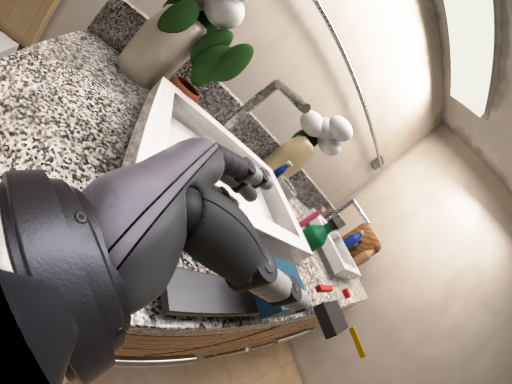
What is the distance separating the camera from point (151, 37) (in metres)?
0.356

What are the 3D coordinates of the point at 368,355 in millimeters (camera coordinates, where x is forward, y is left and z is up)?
(1239, -957, -1391)

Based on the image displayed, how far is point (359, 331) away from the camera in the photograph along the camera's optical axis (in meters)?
1.399

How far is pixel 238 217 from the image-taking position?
85mm

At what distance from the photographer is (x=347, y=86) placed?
3.651 feet

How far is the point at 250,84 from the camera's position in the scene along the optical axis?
0.979m

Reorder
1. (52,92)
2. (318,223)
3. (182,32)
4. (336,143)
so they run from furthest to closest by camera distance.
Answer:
1. (318,223)
2. (336,143)
3. (182,32)
4. (52,92)

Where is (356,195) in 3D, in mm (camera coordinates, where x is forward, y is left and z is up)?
(1980, -1018, -35)

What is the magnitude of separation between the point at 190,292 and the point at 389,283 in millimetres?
1856

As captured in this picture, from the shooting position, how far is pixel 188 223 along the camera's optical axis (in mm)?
73

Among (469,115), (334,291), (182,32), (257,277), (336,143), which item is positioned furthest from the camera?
(469,115)

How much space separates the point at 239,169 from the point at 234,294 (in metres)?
0.192

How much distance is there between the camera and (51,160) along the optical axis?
0.527 ft

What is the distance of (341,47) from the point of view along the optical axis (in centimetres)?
83.0

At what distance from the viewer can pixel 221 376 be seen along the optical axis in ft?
3.185

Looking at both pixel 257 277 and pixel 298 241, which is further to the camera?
pixel 298 241

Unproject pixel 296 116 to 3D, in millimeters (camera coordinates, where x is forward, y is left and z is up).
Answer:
(1196, -242, 452)

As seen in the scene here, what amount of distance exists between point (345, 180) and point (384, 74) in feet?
3.306

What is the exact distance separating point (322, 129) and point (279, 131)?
0.472m

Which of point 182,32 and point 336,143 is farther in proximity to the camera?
point 336,143

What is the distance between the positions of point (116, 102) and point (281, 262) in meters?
0.421

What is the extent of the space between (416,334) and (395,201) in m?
1.232

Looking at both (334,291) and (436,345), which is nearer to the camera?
(334,291)
